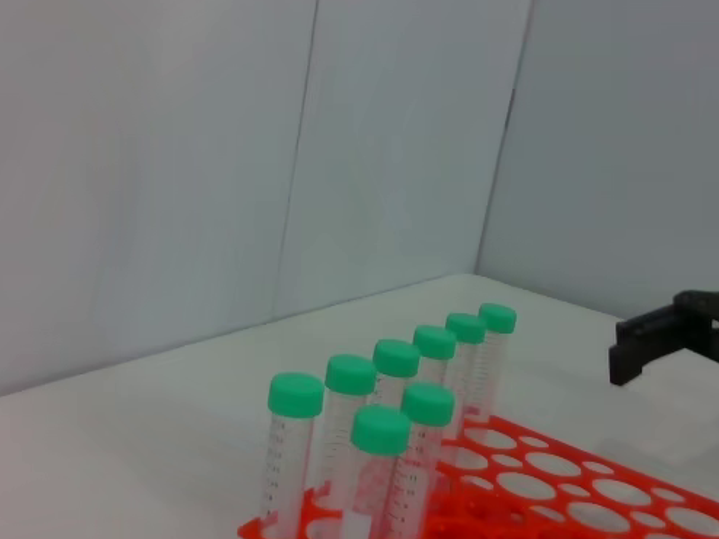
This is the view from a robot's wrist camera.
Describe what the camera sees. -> A red rack on a white surface holds several clear tubes with green caps, with pale panels behind and a black part poking in from the right.
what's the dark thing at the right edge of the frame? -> black gripper finger, probably
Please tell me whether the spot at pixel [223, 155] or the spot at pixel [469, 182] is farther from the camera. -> Of the two, the spot at pixel [223, 155] and the spot at pixel [469, 182], the farther is the spot at pixel [469, 182].
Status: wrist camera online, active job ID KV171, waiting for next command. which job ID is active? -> The active job ID is KV171.
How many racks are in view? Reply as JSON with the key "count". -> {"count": 1}
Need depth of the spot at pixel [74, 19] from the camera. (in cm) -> Looking through the camera, the spot at pixel [74, 19] is about 51.3 cm away.
